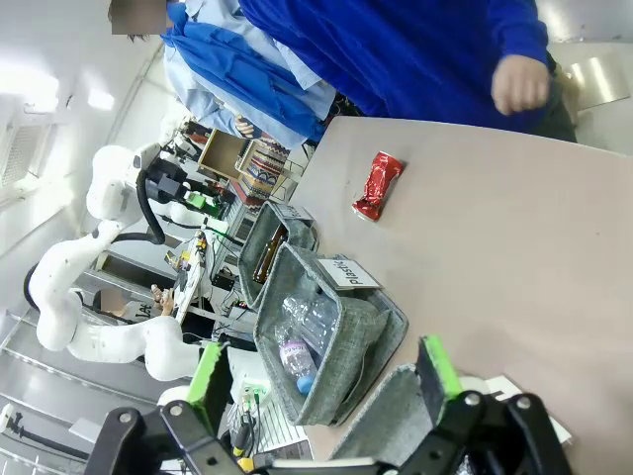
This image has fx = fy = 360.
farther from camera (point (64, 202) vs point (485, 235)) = point (64, 202)
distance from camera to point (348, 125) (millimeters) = 918
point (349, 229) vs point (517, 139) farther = point (349, 229)
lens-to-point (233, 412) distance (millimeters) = 1165
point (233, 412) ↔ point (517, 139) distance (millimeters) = 1197
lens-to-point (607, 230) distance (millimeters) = 274
